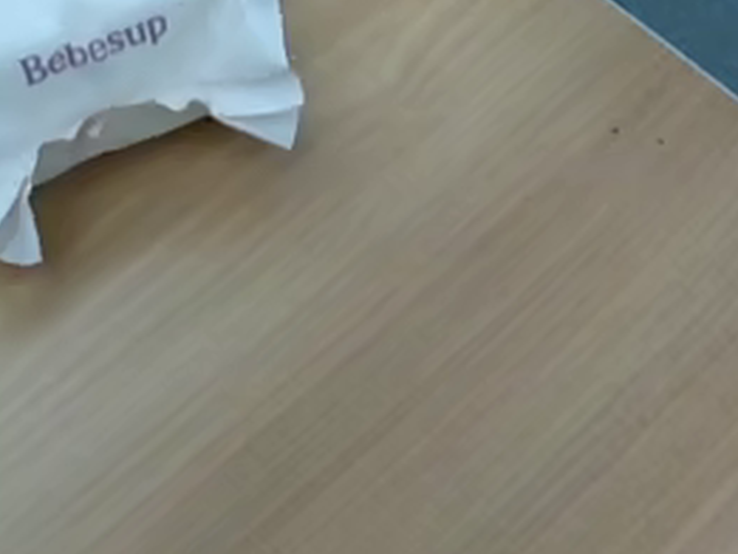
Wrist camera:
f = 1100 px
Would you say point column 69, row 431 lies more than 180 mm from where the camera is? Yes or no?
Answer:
Yes
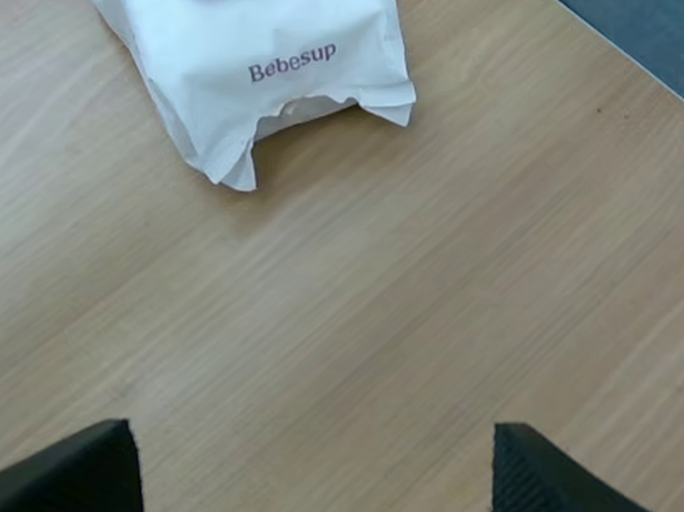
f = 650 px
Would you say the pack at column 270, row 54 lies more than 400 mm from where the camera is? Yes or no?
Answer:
No
